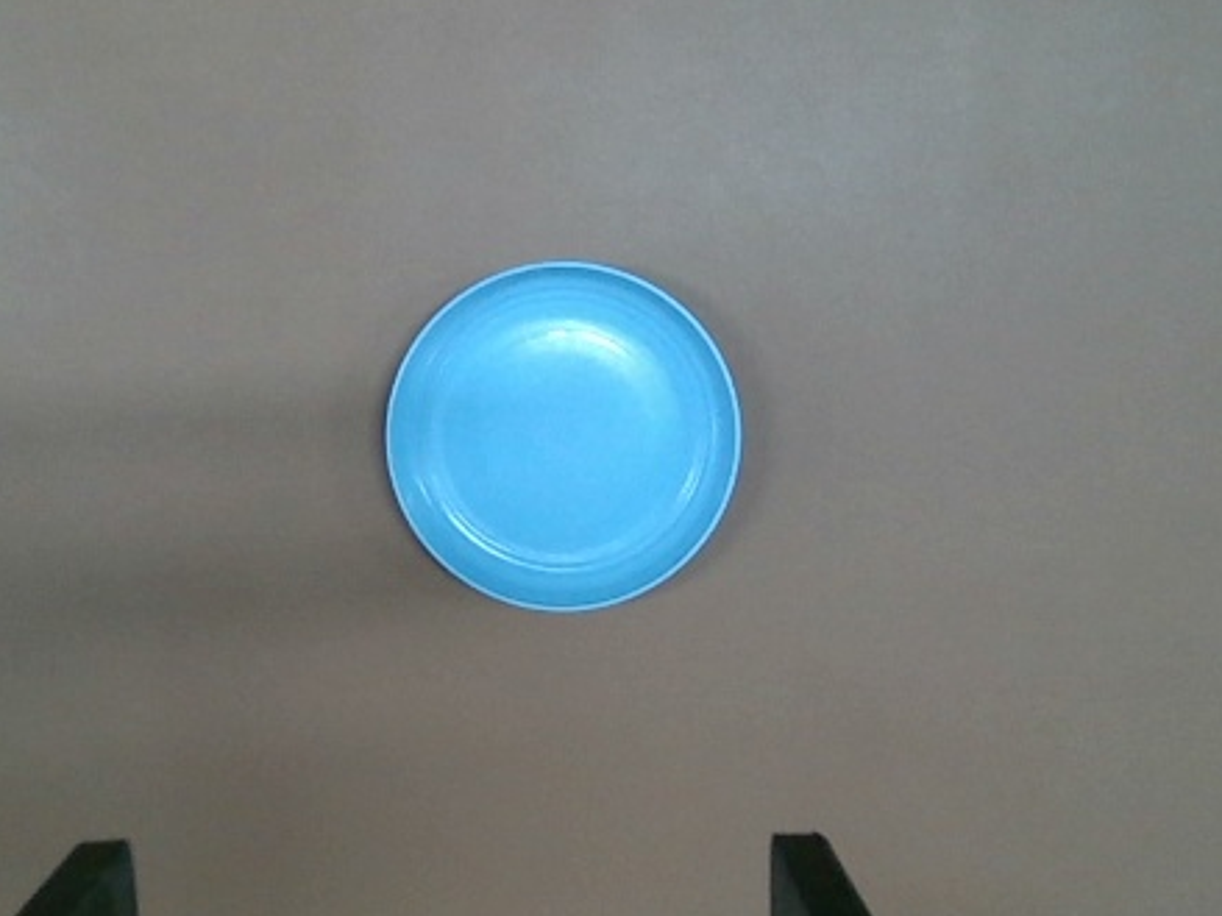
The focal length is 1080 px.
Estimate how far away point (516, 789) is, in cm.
66.7
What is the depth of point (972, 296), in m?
0.600
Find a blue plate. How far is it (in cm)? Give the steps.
Pixel: (560, 424)
Opposite edges: (388, 437), (739, 437)
Span in pixels = 739 - 388 = 351 px
Actual span ≈ 19.6 cm
Distance from the camera = focal length * actual span / span in pixels = 1080 * 19.6 / 351 = 60.3 cm
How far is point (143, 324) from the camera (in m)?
0.621
